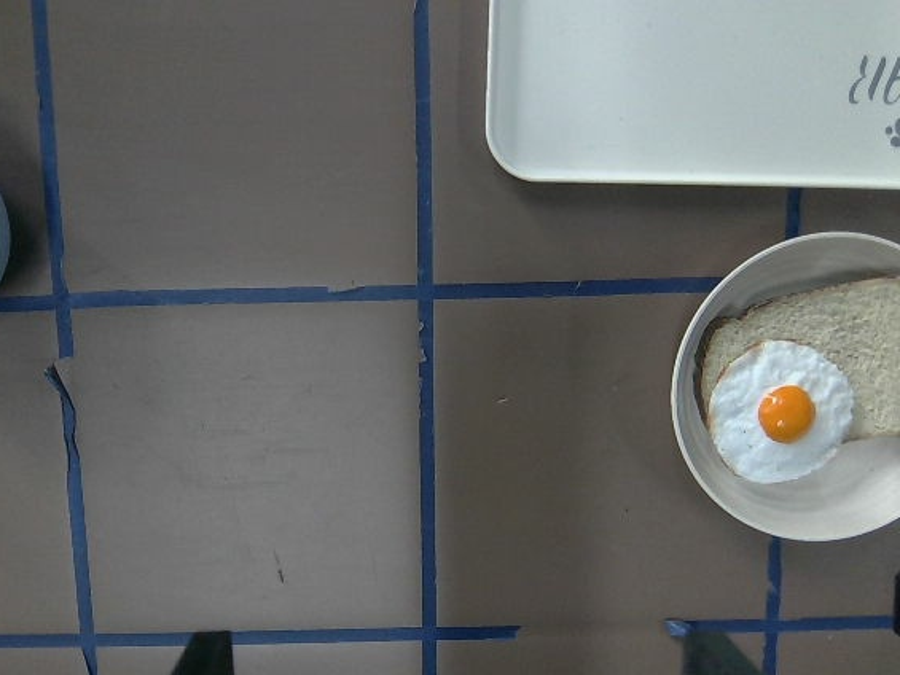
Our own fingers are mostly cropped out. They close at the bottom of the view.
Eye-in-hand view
(1) Horizontal alignment with the fried egg requires moving which way, left or right? Format: JSON
Solution: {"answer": "right"}
(2) Tell me how much farther the gripper must advance to line up with the fried egg. [m] Format: JSON
Solution: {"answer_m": 0.308}
